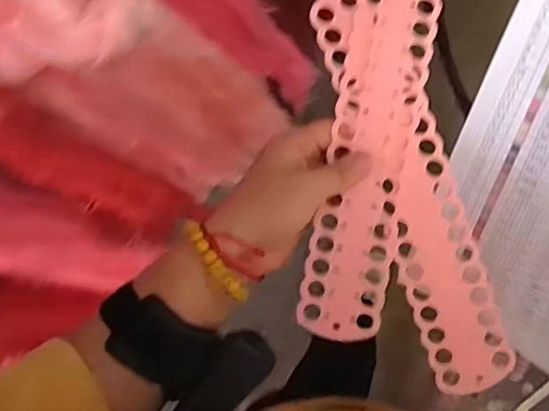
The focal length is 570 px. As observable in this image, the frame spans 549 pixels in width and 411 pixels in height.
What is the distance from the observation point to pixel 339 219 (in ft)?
1.30

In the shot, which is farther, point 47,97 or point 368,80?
point 47,97

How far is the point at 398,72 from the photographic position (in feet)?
1.22

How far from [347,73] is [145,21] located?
188mm

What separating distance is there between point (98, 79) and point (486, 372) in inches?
15.44

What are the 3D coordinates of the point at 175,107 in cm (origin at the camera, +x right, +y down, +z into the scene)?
(-9.4, -10.1, 60.4)

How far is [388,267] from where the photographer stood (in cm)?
39.7

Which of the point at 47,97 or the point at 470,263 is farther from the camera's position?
the point at 47,97

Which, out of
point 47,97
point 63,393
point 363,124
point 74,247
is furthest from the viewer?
point 74,247

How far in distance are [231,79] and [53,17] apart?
223mm

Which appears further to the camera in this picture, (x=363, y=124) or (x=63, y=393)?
(x=363, y=124)

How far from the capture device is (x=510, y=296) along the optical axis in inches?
16.06

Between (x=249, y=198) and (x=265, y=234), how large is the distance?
25 mm

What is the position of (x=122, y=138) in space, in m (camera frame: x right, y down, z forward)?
(-0.159, -0.078, 0.684)

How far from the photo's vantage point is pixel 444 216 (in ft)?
1.27

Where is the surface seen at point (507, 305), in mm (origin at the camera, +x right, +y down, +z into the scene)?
(170, 75, 410)

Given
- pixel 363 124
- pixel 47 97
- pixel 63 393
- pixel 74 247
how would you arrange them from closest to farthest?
pixel 63 393 → pixel 363 124 → pixel 47 97 → pixel 74 247

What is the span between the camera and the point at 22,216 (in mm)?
596

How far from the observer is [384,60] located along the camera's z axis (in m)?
0.37

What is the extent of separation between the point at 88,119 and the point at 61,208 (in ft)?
0.30

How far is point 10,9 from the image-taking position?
1.475 ft

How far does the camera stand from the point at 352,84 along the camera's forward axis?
381 millimetres

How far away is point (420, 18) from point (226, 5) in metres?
0.28
